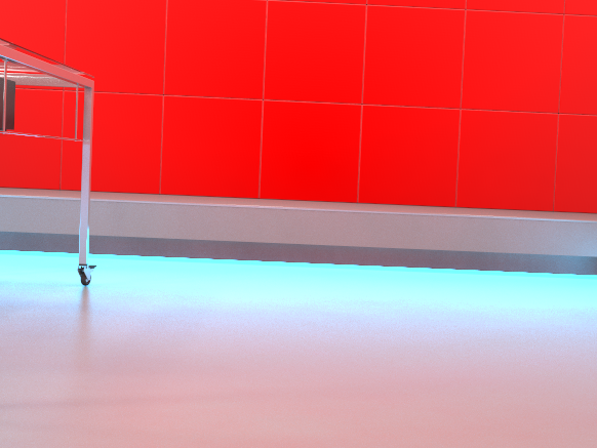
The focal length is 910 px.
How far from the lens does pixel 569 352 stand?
2.23 meters

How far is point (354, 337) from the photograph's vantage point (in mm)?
2310

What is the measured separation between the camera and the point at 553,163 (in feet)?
15.0

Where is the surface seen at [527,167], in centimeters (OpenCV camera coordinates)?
(117, -29, 458)

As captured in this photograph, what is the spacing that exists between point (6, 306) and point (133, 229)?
126 centimetres

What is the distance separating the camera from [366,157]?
15.0 feet

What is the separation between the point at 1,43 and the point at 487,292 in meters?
1.90

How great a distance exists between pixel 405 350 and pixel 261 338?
0.36m

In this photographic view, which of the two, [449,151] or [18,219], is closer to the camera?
[18,219]

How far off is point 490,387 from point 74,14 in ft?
11.2

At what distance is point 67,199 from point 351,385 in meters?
2.32

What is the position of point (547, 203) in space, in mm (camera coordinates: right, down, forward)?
(1267, -104, 4589)

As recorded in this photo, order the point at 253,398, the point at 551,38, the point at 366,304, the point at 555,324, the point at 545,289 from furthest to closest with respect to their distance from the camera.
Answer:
the point at 551,38 > the point at 545,289 > the point at 366,304 > the point at 555,324 > the point at 253,398

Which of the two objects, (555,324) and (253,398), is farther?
(555,324)

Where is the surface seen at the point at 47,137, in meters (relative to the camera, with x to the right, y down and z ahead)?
(-0.70, -0.24, 2.55)

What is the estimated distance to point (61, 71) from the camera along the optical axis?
259 cm

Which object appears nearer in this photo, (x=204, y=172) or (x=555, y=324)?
(x=555, y=324)

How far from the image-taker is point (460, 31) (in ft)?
14.9

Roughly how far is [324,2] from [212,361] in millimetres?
2941

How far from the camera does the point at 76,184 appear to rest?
15.1ft

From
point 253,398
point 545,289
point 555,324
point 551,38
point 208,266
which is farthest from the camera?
point 551,38

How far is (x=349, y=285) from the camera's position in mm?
3319

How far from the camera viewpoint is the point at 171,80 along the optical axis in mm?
4572
